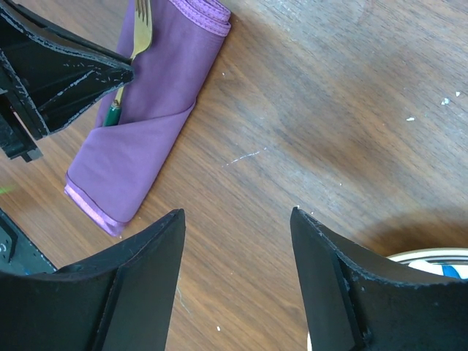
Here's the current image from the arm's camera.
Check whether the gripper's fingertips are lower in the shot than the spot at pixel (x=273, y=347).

No.

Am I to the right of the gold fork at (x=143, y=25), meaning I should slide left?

yes

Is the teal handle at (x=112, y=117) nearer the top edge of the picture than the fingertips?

Yes.

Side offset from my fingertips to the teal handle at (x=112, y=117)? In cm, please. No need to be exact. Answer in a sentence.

In the left-right direction, the teal handle at (x=112, y=117) is displaced from the claw by 12 cm to the left.

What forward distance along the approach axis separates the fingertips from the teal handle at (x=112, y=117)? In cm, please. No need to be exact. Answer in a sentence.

The forward offset of the teal handle at (x=112, y=117) from the gripper's fingertips along the tool axis is 13 cm.

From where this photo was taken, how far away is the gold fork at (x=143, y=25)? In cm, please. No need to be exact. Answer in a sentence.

The distance between the camera and the gold fork at (x=143, y=25) comes out to 21 cm.

